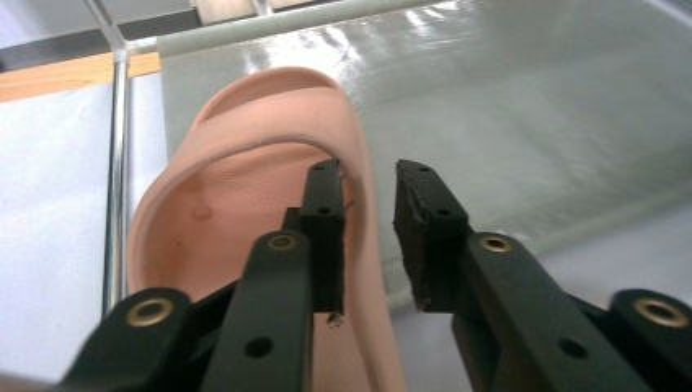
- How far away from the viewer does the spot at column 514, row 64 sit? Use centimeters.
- about 27.1 centimeters
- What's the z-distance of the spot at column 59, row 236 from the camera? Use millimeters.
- about 193 millimeters
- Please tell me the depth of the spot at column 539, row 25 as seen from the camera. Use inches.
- about 11.8 inches
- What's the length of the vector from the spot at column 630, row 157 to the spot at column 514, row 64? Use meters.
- about 0.105 meters
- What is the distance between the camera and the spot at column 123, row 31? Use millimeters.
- about 294 millimeters
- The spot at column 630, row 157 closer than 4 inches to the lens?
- no
